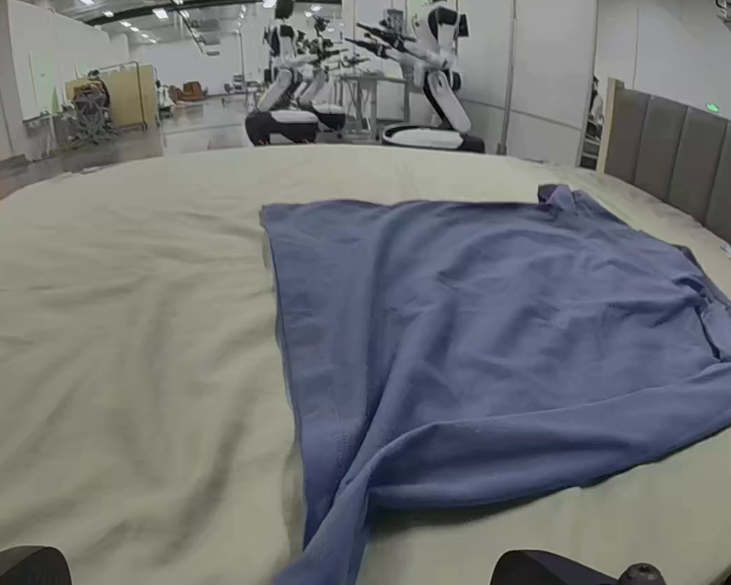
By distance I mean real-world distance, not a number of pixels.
Determine the distance from point 279,68 to point 496,537.
I get 164.9 inches.

Depth estimate for point 496,537, please.
Close to 6.1 inches.

please estimate depth for point 273,484
Close to 6.6 inches.

hey which is further back, point 104,496 or point 279,68
point 279,68

How far is point 117,295 to point 104,496?
~8.4 inches

is point 523,515 further away than 10 inches from cam
True or false?
False.

